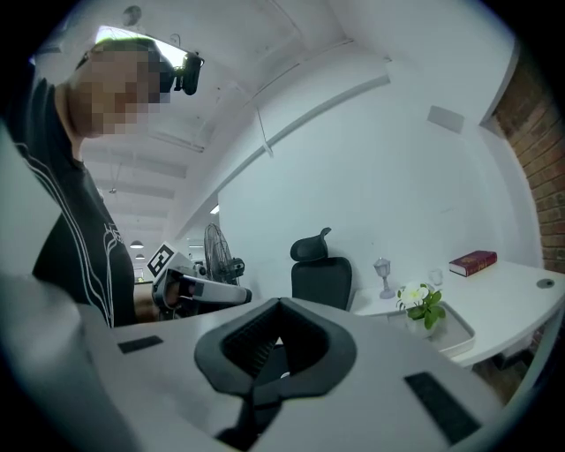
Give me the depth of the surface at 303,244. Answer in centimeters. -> Looks like 73.4 cm.
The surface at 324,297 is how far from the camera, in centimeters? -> Approximately 56.3 cm.
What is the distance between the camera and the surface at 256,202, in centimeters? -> 123.1 cm from the camera.
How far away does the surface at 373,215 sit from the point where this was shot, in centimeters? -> It's roughly 67.7 cm from the lens.
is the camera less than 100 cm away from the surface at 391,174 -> yes
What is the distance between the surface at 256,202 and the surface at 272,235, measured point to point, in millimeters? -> Straight line: 367 mm.
